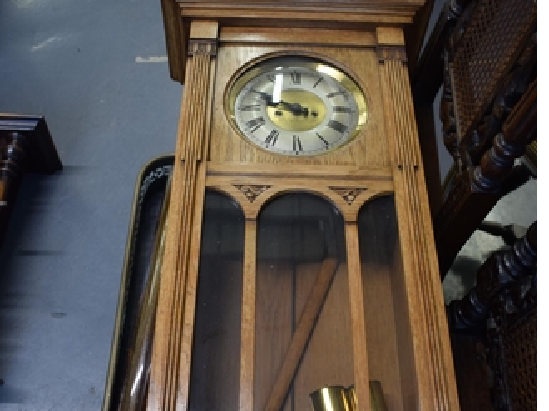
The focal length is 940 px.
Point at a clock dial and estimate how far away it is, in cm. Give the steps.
Pixel: (296, 107)
Edge pixels: (228, 100), (366, 113)
Size in pixels = sqrt((366 - 228)**2 + (113 - 100)**2) = 139 px
Physical size ~ 21.4 cm
Distance from the camera = focal length * physical size / size in pixels = 940 * 21.4 / 139 = 144.7 cm
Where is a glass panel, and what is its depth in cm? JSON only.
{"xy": [213, 356], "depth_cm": 123.4}
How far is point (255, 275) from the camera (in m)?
1.300
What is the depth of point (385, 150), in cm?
139.5
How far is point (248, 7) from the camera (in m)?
1.475
